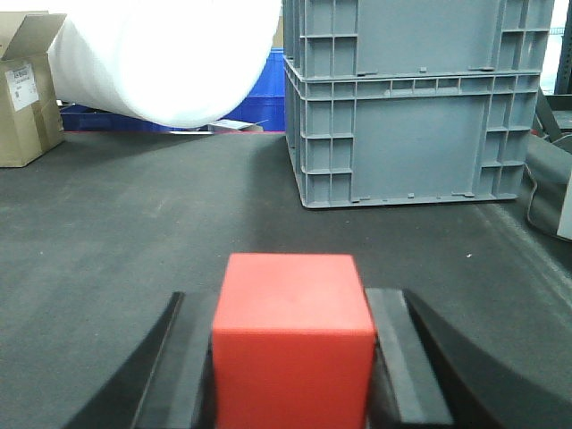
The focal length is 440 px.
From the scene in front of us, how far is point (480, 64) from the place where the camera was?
0.73 m

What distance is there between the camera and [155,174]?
1.01 m

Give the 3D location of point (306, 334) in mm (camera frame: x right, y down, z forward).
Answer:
(4, 27, 89)

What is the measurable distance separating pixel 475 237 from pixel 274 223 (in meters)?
0.32

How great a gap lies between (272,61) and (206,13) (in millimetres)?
436

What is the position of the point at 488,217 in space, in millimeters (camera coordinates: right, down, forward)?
(344, 31, 761)

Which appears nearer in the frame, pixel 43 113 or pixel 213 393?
pixel 213 393

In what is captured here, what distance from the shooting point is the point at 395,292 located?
0.343ft

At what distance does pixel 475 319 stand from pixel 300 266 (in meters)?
0.47

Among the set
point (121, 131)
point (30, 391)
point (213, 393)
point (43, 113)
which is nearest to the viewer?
point (213, 393)

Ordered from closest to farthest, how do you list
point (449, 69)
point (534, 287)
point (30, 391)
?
point (30, 391) < point (534, 287) < point (449, 69)

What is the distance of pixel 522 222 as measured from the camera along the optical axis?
2.416ft

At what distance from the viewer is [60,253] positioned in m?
0.68

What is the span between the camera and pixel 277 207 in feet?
2.70

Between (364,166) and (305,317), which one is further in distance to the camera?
(364,166)

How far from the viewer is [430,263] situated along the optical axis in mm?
631

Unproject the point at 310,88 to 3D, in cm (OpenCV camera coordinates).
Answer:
(4.0, -18.2, 73.2)

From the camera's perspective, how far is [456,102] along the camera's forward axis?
751mm

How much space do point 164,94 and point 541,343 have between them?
39.03 inches

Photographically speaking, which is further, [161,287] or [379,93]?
[379,93]

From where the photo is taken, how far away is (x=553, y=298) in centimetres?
54.3

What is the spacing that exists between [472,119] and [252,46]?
77.0 centimetres

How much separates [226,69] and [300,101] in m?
0.57
